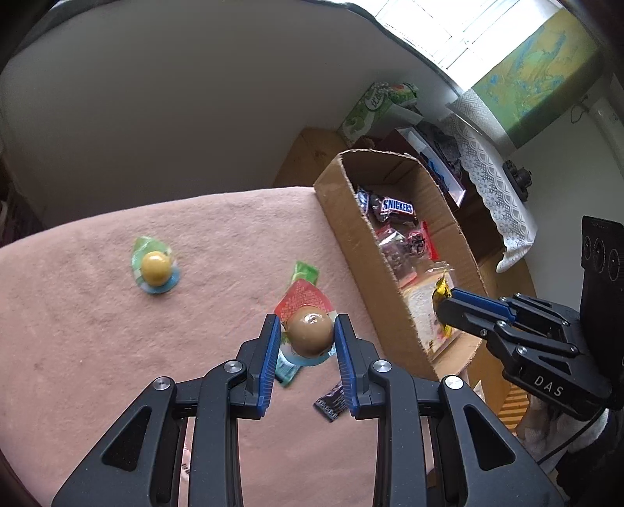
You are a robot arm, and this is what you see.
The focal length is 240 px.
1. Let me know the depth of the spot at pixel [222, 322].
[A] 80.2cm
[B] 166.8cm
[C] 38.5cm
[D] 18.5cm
D
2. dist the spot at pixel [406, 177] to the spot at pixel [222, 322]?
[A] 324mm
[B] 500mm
A
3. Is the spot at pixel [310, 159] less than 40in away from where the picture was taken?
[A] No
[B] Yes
B
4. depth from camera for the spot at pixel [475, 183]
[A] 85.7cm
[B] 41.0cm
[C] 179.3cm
A
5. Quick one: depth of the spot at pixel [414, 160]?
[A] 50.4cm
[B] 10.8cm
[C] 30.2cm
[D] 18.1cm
C
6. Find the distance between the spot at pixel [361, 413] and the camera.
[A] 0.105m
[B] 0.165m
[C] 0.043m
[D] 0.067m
D
